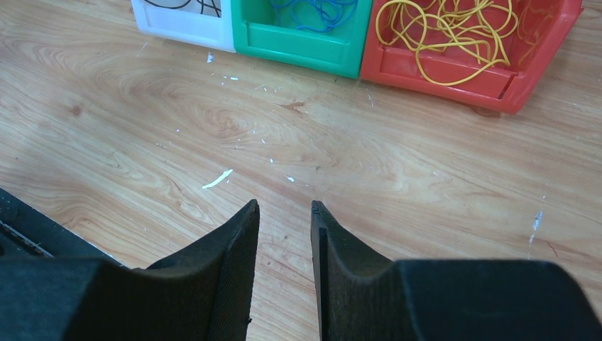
**Question:** In this image, how far are the gripper's fingertips from the white plastic bin at column 182, row 25? Roughly is fine.
**Answer:** 0.24 m in a straight line.

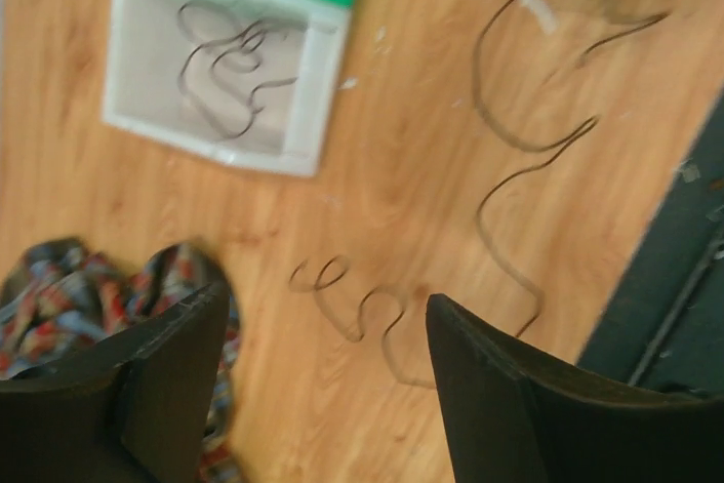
**Question:** In this image, how far are the gripper's fingertips from the plaid shirt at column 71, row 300? Roughly is fine.
**Answer:** 0.42 m in a straight line.

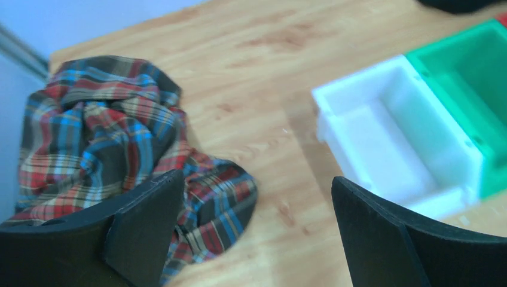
**Question:** In this image, how far are the gripper's fingertips from the white bin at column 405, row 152? Roughly is fine.
**Answer:** 0.27 m in a straight line.

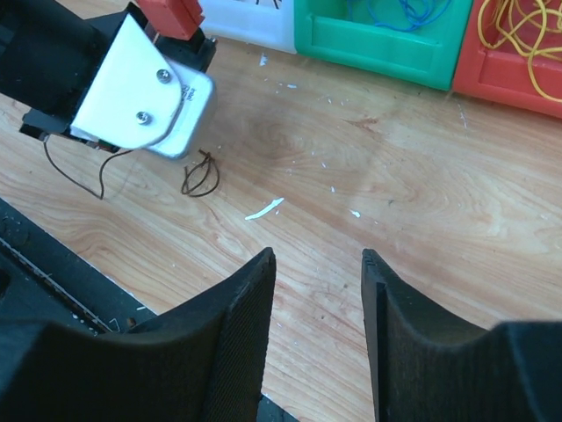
**Question:** In this image, how far are the gripper's fingertips from the white plastic bin at column 256, row 24? Roughly is fine.
**Answer:** 0.22 m in a straight line.

